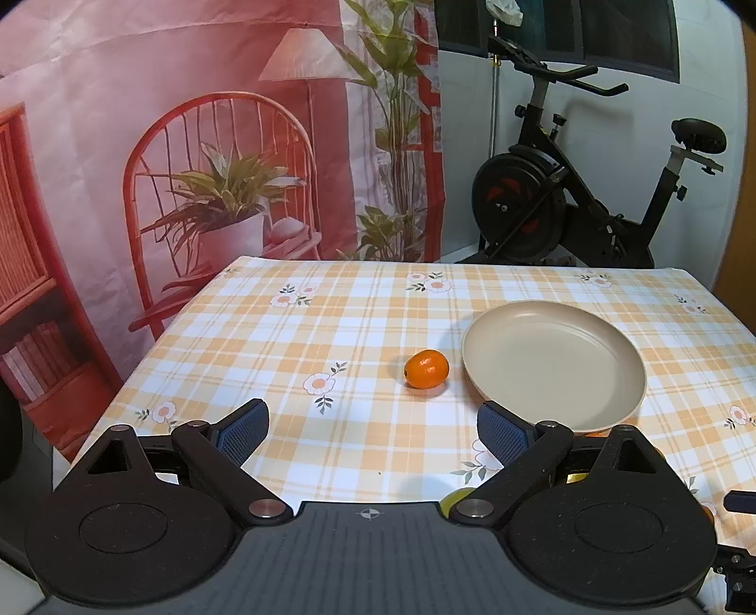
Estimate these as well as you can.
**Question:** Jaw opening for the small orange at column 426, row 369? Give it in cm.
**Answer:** 4

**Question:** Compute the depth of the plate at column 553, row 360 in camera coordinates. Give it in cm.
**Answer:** 33

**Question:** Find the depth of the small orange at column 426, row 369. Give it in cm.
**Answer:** 31

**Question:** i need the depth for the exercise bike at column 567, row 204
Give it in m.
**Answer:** 1.16

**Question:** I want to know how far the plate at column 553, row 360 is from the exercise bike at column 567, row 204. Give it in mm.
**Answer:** 1113

